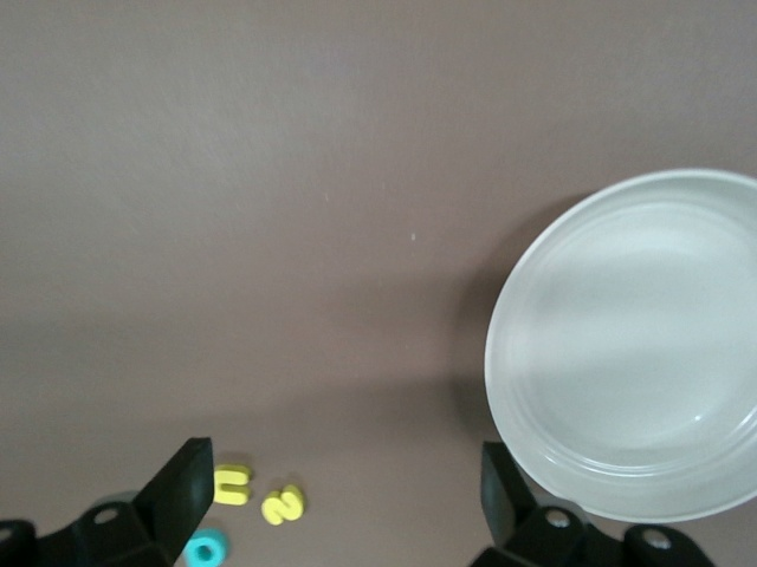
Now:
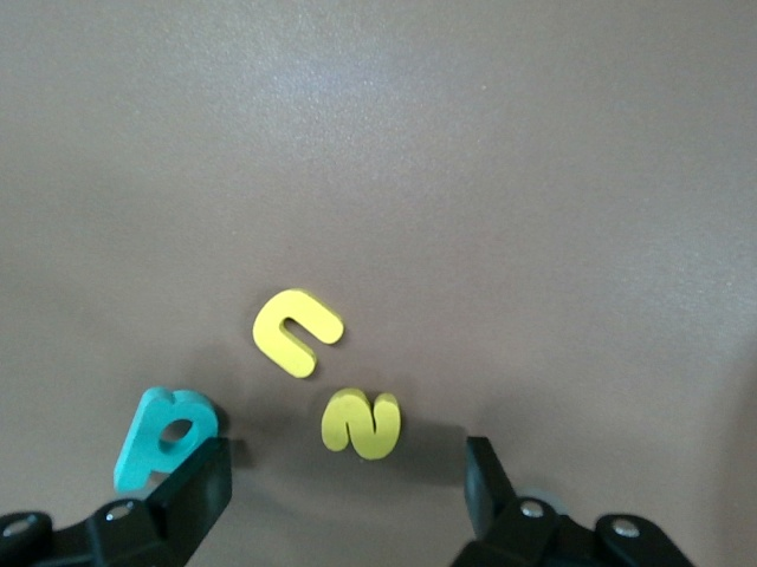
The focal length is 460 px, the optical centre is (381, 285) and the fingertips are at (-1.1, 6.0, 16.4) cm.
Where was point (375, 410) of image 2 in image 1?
[283, 498]
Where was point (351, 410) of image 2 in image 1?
[273, 504]
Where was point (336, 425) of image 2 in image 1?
[270, 514]
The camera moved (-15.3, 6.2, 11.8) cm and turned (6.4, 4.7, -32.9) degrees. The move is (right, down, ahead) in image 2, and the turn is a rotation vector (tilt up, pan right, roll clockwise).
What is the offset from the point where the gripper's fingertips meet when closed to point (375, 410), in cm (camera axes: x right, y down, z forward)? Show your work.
Same point in image 1: (283, 498)
Lens distortion: small
With the camera's turn undone = (283, 498) rotated by (-6.4, -4.7, 32.9) degrees = (114, 461)
Shift in x = 114 - 375 = -261 px
Pixels from centre = 114 - 381 = -267 px
Depth = (focal length * move right - pixels from centre * move ahead) / shift = (460 * (-15.3) - (-267) * 11.8) / (-261) = (-7038 - (-3150.6)) / (-261) = -3887.4 / (-261) = 14.9 cm
Right of the camera = (x - centre x) * depth / focal length = (375 - 381) * 14.9 / 460 = -0.2 cm
Down from the camera = (y - centre y) * depth / focal length = (410 - 285) * 14.9 / 460 = 4.0 cm
Offset = (right, down, depth) - fingertips = (-0.2, 4.0, 14.9) - (-1.1, 6.0, 16.4) = (0.9, -2.0, -1.5) cm
Between the fingers? no
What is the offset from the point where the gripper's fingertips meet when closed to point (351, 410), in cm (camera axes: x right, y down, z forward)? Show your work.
Same point in image 1: (273, 504)
Lens distortion: small
With the camera's turn undone = (273, 504) rotated by (-6.4, -4.7, 32.9) degrees = (100, 461)
Shift in x = 100 - 351 = -251 px
Pixels from centre = 100 - 381 = -281 px
Depth = (focal length * move right - pixels from centre * move ahead) / shift = (460 * (-15.3) - (-281) * 11.8) / (-251) = (-7038 - (-3315.8)) / (-251) = -3722.2 / (-251) = 14.8 cm
Right of the camera = (x - centre x) * depth / focal length = (351 - 381) * 14.8 / 460 = -1.0 cm
Down from the camera = (y - centre y) * depth / focal length = (410 - 285) * 14.8 / 460 = 4.0 cm
Offset = (right, down, depth) - fingertips = (-1.0, 4.0, 14.8) - (-1.1, 6.0, 16.4) = (0.1, -2.0, -1.6) cm
Between the fingers? no
